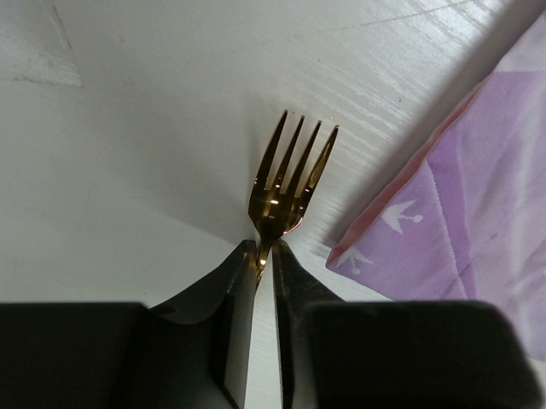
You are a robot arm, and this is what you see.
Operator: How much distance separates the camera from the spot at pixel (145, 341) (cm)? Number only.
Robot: 3.5
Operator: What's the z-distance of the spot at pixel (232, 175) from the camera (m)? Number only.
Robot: 0.130
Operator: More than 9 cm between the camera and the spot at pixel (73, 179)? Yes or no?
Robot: Yes
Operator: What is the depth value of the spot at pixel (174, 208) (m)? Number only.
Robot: 0.139
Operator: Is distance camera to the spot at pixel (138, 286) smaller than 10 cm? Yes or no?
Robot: No
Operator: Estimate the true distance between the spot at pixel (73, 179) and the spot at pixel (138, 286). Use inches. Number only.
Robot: 2.4
